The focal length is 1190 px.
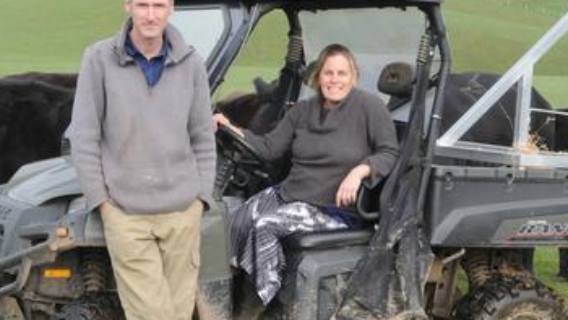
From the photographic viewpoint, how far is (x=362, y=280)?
5.88 meters

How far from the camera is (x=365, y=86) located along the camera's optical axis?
267 inches

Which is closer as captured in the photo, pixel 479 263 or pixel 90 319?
pixel 90 319

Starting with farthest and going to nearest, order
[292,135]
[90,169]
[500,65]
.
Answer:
[500,65] → [292,135] → [90,169]

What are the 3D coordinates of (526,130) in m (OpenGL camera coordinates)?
(1.35, 0.16, -6.56)

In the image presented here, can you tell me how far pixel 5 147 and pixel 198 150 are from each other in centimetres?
408

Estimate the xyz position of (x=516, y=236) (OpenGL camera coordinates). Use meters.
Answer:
(1.22, -0.40, -6.16)

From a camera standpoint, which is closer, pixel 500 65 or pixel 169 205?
pixel 169 205

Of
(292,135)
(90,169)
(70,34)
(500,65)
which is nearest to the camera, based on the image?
(90,169)

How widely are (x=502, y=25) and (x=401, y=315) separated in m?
53.6

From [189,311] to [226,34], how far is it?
1514 mm

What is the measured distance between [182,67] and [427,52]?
5.18 ft

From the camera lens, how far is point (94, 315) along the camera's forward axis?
217 inches

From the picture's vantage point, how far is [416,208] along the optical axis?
5956 mm

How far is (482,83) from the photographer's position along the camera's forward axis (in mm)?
10943

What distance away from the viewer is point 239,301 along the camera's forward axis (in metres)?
5.99

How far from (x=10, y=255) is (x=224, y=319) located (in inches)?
41.6

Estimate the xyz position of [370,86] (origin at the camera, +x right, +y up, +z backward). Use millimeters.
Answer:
(496, 417, -6784)

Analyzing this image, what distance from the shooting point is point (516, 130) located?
6.55m

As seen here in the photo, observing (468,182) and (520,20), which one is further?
(520,20)

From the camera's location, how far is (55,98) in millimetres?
9427

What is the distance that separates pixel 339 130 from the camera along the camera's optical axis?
237 inches

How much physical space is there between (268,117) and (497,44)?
43.1 metres
